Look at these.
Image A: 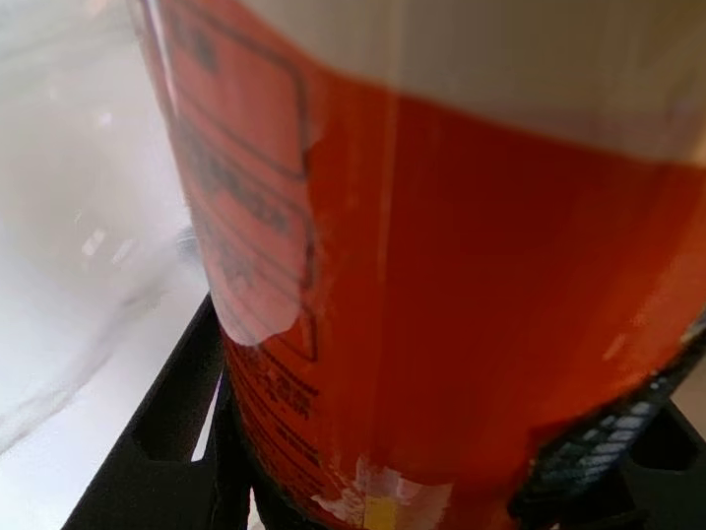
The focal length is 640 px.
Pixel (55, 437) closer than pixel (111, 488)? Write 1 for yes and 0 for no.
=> 0
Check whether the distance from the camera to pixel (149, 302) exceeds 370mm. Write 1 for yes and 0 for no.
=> 1
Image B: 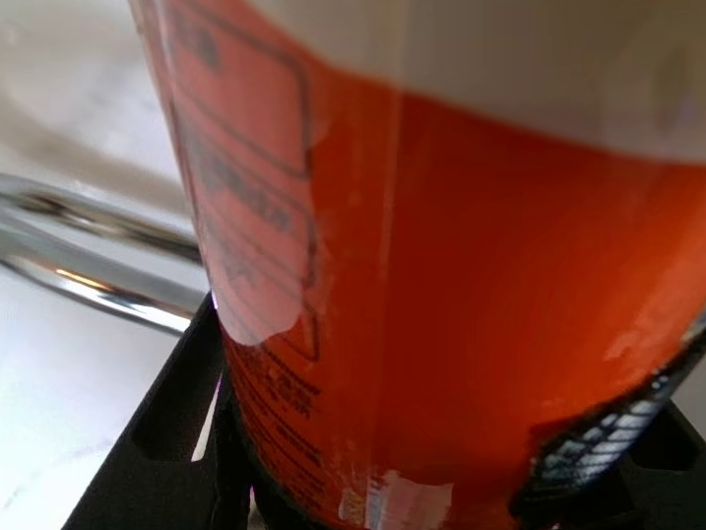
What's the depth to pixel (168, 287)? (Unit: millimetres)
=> 300mm.
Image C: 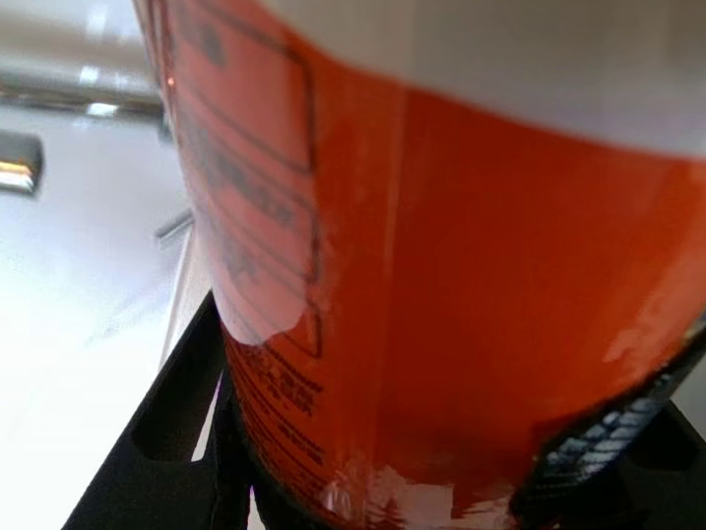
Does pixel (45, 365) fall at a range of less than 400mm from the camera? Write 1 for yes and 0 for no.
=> 0
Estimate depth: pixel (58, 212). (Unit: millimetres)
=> 477mm.
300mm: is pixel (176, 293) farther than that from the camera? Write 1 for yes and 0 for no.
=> 1
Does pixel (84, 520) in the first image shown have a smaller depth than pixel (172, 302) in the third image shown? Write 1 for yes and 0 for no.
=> 1
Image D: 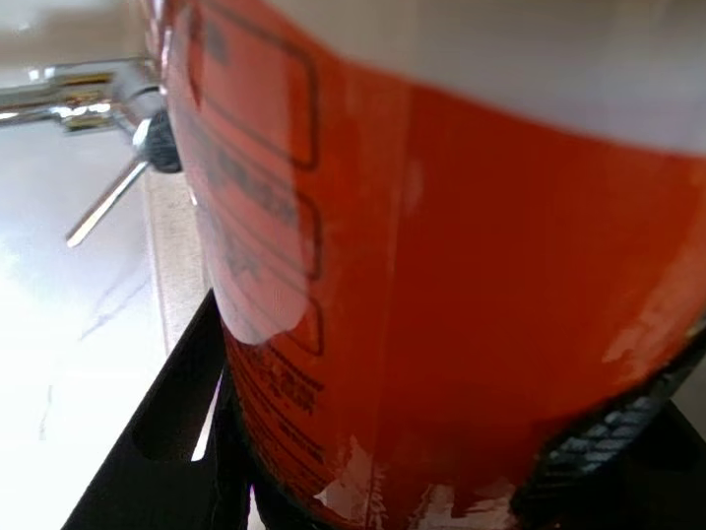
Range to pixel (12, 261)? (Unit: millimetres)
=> 494mm.
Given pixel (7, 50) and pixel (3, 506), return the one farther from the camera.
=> Pixel (3, 506).
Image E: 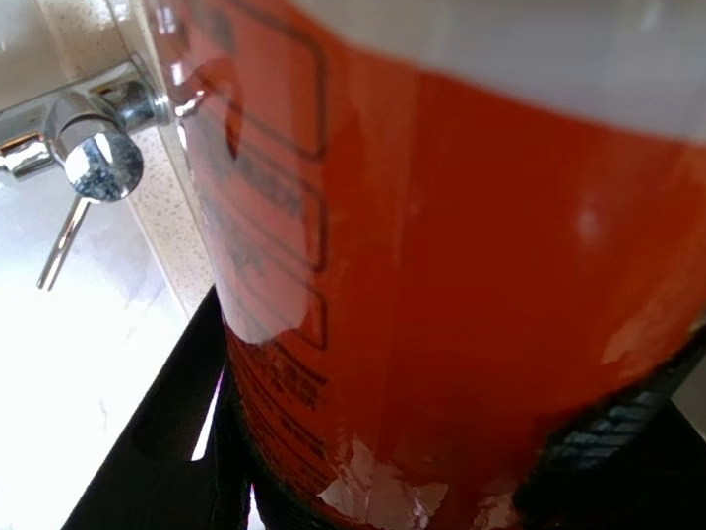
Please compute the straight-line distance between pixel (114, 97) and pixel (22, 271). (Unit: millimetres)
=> 181mm.
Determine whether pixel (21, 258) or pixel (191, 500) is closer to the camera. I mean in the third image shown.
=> Pixel (191, 500).
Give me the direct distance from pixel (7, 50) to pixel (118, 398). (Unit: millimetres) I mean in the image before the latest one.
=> 344mm.
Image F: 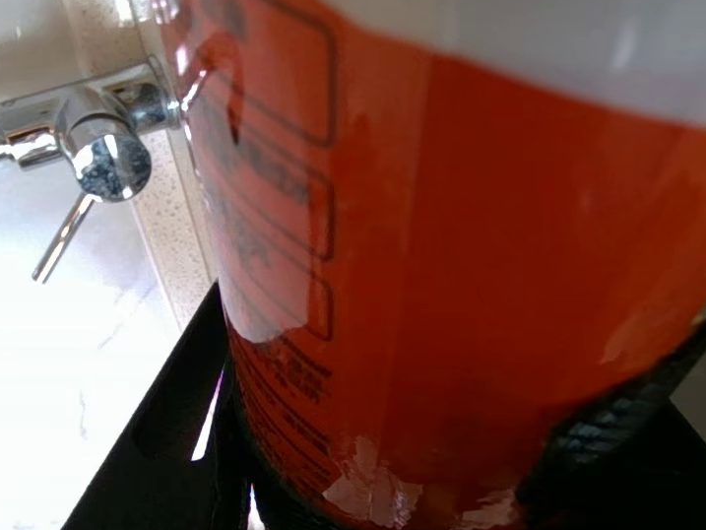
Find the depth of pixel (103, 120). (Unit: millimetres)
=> 394mm.
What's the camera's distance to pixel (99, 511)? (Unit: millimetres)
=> 70mm.
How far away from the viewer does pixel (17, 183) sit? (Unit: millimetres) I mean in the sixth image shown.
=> 471mm.
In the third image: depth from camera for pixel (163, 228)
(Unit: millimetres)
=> 537mm.
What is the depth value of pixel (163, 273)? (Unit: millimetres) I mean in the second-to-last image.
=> 576mm.
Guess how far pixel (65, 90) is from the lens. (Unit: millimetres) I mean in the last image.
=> 416mm.
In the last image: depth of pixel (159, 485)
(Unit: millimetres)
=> 74mm.
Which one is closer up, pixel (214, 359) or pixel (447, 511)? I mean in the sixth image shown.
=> Pixel (447, 511).
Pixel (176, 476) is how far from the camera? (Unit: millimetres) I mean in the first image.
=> 73mm.
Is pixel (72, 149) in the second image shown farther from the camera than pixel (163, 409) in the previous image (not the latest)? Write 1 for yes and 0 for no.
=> 1
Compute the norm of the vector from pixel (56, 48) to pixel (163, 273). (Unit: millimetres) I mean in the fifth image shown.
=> 211mm.
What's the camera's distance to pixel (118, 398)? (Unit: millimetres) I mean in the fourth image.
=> 628mm.
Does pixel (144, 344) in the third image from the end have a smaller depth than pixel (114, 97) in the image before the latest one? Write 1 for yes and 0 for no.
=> 0
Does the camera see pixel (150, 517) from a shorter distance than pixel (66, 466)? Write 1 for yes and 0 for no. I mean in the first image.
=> 1
